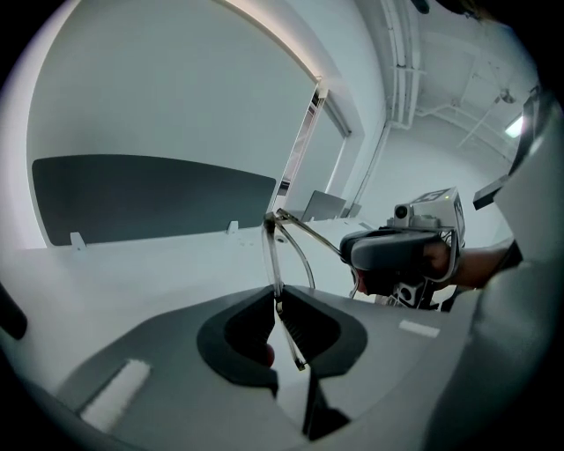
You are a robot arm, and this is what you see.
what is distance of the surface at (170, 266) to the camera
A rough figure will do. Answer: 11 inches
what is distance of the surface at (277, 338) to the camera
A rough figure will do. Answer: 9 inches
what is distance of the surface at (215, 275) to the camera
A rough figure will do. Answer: 13 inches
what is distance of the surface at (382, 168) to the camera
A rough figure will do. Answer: 76 inches
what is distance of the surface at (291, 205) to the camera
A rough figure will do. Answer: 48 inches
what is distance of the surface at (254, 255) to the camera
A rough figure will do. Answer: 18 inches
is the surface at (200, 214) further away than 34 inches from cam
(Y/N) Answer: N
